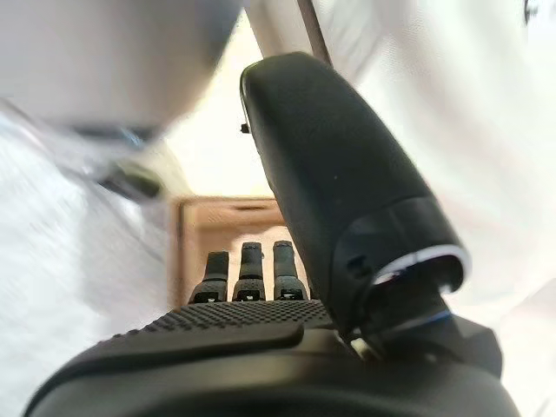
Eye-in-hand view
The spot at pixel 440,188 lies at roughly 49.8 centimeters from the camera.
